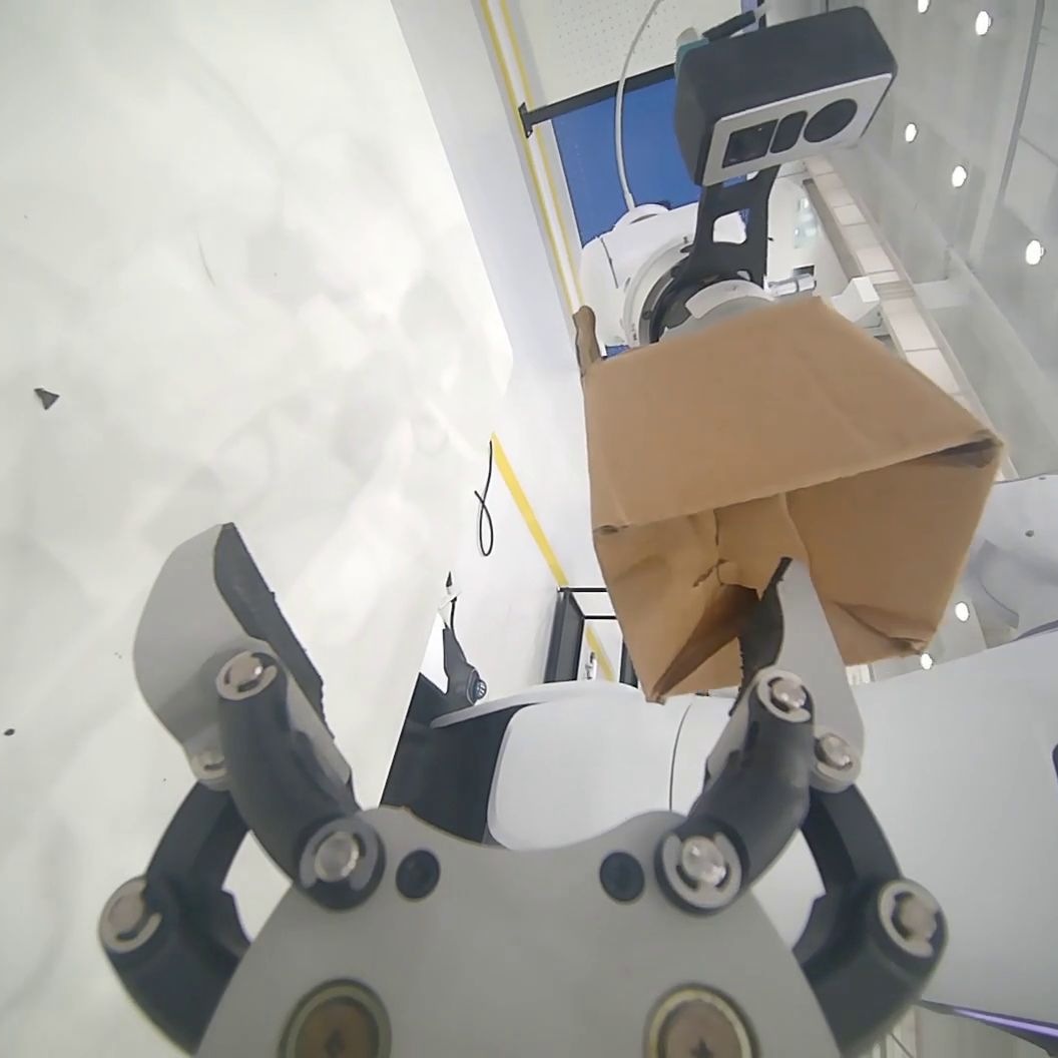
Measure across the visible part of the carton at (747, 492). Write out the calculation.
Actual span ≈ 8.3 cm
Opposite edges: (591, 506), (996, 471)
Span in pixels = sqrt((996 - 591)^2 + (506 - 471)^2) = 407 px
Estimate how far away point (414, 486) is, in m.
0.409
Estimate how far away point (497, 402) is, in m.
0.576
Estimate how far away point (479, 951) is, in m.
0.051
